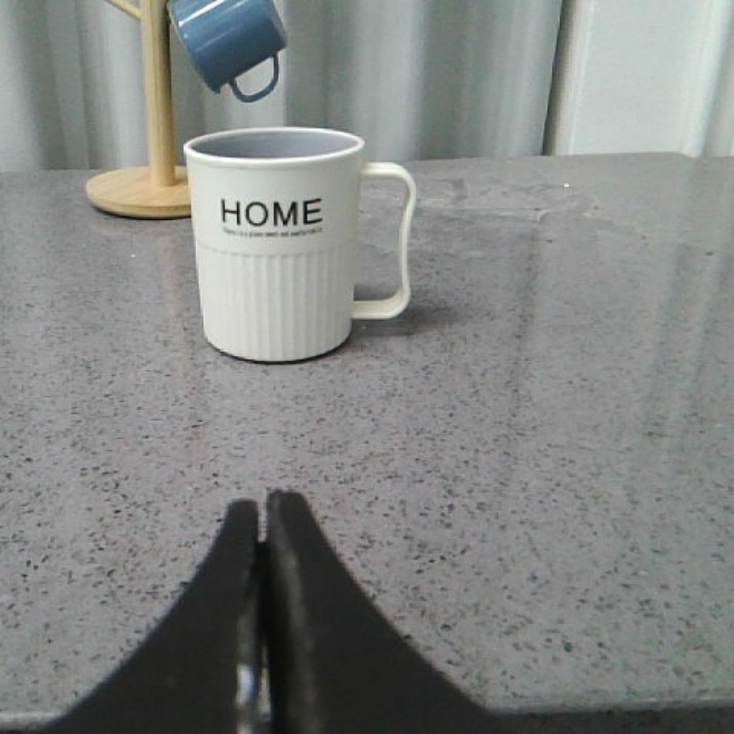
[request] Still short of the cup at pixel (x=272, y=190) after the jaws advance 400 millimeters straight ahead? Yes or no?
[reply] No
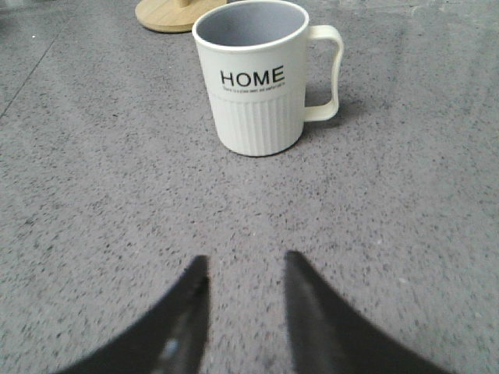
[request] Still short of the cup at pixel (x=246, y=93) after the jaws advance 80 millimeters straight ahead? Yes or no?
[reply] Yes
